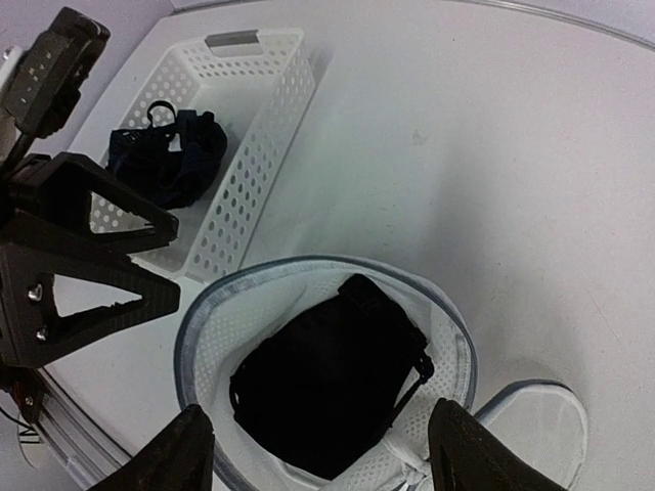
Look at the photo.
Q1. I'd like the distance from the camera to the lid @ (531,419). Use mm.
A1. 184 millimeters

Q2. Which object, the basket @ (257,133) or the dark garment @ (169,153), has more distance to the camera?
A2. the dark garment

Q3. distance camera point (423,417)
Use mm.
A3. 179 millimeters

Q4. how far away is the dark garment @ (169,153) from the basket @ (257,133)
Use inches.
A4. 5.0 inches

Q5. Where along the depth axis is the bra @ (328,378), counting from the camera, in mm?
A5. 220 millimeters

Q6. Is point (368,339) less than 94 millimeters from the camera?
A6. nope

